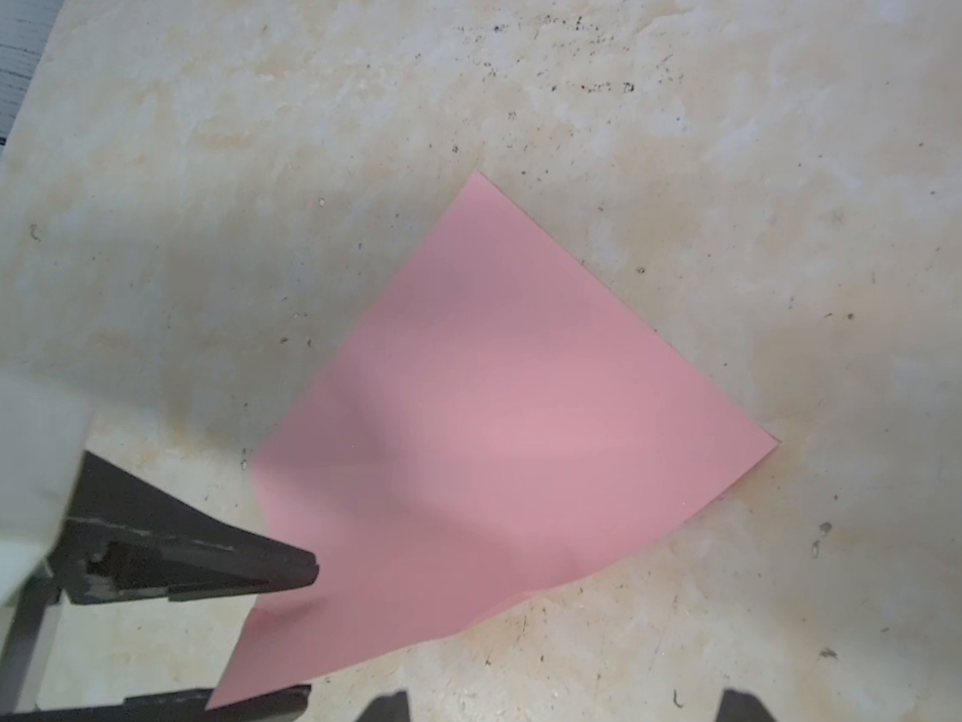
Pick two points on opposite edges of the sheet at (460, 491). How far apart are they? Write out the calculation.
True span ≈ 16.7 cm
Edges: (284, 686), (627, 307)
Span in pixels = √((627 − 284)² + (686 − 307)²) = 511 px
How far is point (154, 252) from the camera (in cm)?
38.4
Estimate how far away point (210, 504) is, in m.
0.311
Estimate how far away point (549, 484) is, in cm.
23.3
